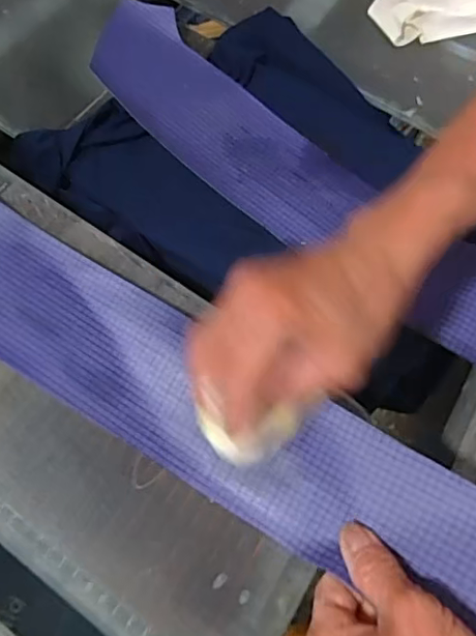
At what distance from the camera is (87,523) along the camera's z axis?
0.351 meters

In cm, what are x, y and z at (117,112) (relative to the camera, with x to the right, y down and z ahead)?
(-9.9, -16.9, 44.8)

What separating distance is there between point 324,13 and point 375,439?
398mm

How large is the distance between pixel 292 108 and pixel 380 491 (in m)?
0.306

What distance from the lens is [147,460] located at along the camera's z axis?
36.8 centimetres

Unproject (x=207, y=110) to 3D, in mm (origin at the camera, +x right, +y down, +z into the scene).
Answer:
(-26, -174, 463)

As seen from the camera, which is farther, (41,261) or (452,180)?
(41,261)

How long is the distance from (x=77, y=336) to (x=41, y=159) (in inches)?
5.93

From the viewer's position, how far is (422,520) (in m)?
0.333

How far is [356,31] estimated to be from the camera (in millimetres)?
525

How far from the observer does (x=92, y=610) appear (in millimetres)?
340

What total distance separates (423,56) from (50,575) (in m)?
0.511

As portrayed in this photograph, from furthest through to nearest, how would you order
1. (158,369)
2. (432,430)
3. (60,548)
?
(432,430), (158,369), (60,548)

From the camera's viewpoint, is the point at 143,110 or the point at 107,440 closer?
the point at 107,440

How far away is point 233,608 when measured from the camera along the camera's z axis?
13.69 inches

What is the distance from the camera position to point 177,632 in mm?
338

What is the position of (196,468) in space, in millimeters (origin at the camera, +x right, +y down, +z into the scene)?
(-27, 88, 363)

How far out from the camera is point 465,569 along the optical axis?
0.318 meters

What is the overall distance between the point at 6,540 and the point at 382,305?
250 millimetres

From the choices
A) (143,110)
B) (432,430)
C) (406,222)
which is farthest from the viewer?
(432,430)

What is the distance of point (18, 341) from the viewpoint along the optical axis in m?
0.379

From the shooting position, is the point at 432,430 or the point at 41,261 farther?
the point at 432,430

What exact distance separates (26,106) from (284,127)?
21.8cm
